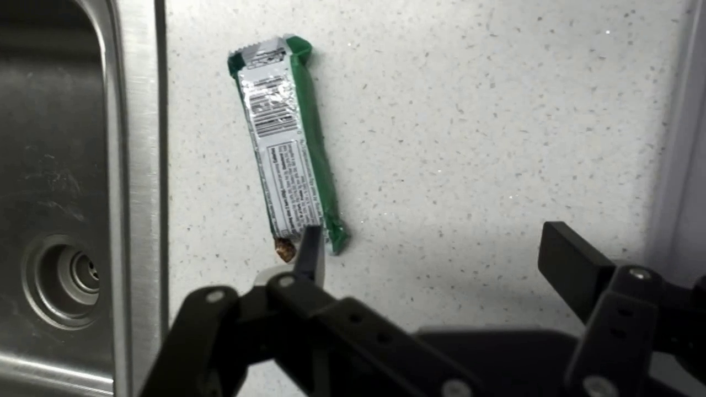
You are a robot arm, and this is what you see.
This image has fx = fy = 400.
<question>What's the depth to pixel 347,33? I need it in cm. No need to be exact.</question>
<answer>about 24 centimetres</answer>
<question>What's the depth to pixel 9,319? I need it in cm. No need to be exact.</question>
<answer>about 49 centimetres</answer>
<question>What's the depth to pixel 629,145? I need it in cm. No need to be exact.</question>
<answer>about 22 centimetres</answer>
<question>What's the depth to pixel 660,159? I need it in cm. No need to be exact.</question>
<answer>about 22 centimetres</answer>
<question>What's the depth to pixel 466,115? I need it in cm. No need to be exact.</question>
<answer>about 23 centimetres</answer>
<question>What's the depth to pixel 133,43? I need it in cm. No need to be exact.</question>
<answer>about 26 centimetres</answer>
